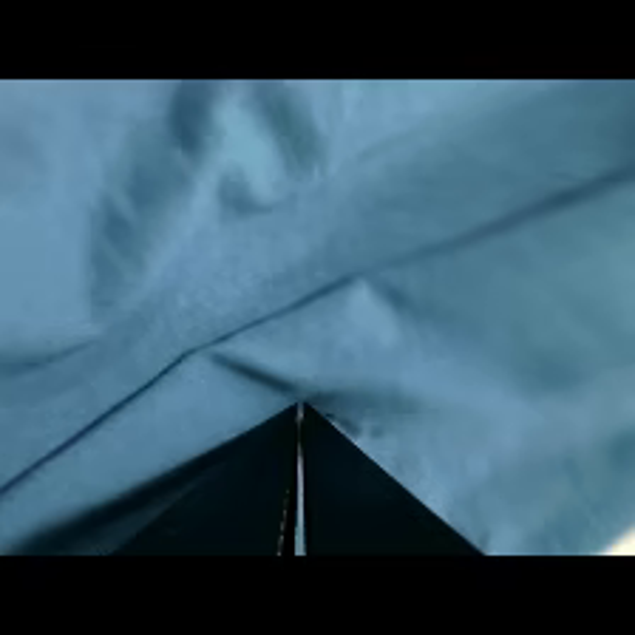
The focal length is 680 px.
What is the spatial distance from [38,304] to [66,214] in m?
0.020

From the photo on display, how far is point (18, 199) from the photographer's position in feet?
0.454

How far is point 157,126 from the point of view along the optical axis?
15.1cm

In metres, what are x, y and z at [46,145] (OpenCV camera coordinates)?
(-0.051, -0.037, 0.139)

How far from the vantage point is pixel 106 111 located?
0.474 feet

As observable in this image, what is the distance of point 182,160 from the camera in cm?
15.5

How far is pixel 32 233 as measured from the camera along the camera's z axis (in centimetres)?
14.1

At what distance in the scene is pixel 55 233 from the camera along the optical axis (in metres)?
0.144

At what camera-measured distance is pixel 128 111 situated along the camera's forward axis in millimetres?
147

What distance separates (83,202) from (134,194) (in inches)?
0.45

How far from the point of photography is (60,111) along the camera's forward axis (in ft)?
0.457

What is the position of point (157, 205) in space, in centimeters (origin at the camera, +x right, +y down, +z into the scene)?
(-3.1, -2.8, 15.4)

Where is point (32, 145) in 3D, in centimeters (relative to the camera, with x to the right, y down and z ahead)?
(-5.3, -3.7, 13.8)

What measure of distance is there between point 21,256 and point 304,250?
68 mm

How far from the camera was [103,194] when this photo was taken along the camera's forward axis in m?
0.148
